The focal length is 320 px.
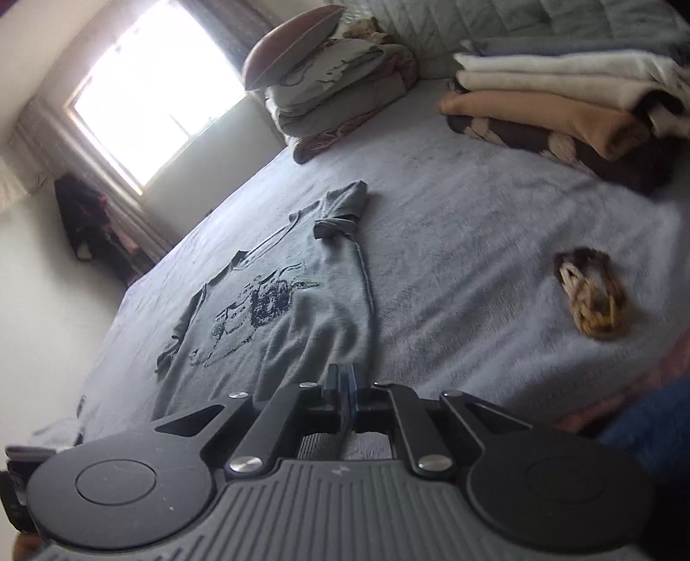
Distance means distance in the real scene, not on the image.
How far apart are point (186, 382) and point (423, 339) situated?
384 mm

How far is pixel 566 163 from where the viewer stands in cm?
25.9

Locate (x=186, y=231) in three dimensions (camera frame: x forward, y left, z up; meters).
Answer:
(2.586, 1.385, 0.536)

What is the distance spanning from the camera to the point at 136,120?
6.733ft

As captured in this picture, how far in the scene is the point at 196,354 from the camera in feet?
1.629

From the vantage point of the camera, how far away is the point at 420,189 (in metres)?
0.415

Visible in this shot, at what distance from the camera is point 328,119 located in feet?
3.001

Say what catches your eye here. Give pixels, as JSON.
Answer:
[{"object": "overexposed window", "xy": [147, 95]}]

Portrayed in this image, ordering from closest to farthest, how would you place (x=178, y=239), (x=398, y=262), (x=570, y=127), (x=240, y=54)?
(x=570, y=127) → (x=398, y=262) → (x=240, y=54) → (x=178, y=239)

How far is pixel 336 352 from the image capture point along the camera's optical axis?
0.972 ft

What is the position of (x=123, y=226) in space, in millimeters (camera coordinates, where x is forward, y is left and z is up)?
(2185, 1819, 549)

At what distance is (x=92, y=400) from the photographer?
0.840m

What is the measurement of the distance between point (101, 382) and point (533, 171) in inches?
52.00

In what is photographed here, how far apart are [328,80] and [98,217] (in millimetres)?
2290

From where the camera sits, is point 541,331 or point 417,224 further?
point 417,224

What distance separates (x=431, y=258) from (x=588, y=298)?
0.551ft

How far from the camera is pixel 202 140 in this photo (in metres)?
2.247

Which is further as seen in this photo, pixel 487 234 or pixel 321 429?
pixel 487 234
